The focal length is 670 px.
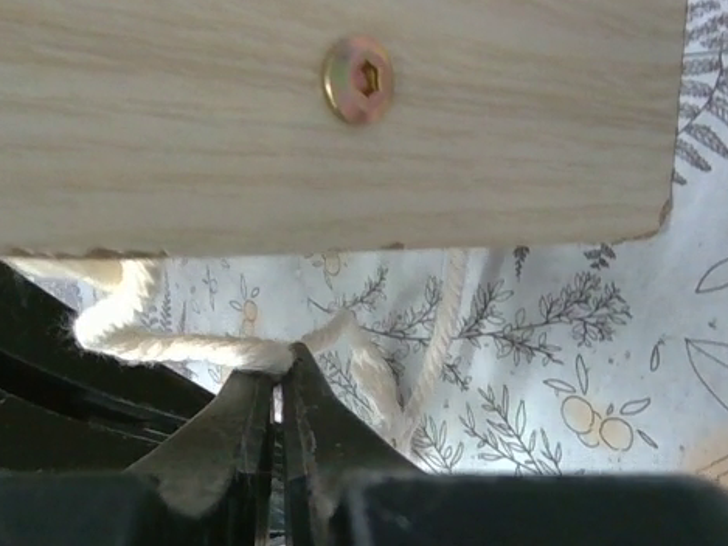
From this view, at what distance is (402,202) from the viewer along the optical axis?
0.102m

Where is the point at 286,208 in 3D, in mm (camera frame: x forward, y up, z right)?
(87, 8, -10)

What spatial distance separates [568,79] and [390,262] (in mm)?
106

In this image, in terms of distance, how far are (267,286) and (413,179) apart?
182mm

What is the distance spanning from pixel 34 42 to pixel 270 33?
0.029 m

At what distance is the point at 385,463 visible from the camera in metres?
0.080

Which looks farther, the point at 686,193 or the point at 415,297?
the point at 415,297

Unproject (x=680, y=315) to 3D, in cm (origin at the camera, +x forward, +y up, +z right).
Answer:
(16.0, -1.0, 7.1)

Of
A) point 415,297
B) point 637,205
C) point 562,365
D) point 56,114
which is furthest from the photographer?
point 415,297

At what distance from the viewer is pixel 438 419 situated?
0.699ft

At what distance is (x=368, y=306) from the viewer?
23.4 cm

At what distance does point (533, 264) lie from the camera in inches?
7.36

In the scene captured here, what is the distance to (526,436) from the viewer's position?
0.191 meters

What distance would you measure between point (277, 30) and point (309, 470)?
0.175 feet

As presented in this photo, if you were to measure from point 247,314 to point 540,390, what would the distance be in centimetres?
14.1

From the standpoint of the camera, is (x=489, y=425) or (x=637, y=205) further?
(x=489, y=425)

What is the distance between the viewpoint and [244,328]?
29.0 cm

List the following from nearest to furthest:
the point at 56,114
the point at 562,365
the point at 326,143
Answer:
the point at 56,114, the point at 326,143, the point at 562,365

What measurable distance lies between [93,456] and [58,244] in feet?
0.333

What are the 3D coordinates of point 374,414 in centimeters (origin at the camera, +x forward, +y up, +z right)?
(22.6, -4.7, 0.3)

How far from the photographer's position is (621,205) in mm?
147

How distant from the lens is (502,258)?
0.194m

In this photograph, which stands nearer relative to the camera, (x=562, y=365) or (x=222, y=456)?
(x=222, y=456)
